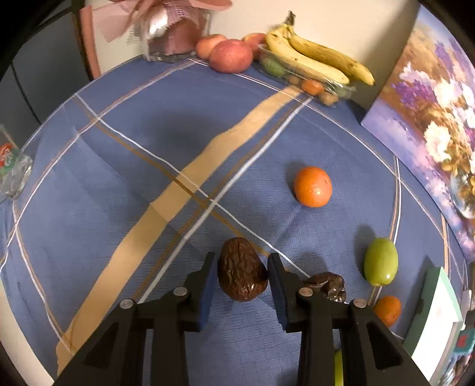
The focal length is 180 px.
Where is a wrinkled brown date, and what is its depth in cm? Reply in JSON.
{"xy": [242, 269], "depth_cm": 11.0}
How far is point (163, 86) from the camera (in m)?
0.22
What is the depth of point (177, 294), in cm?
7.3
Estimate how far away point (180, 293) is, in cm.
7.4
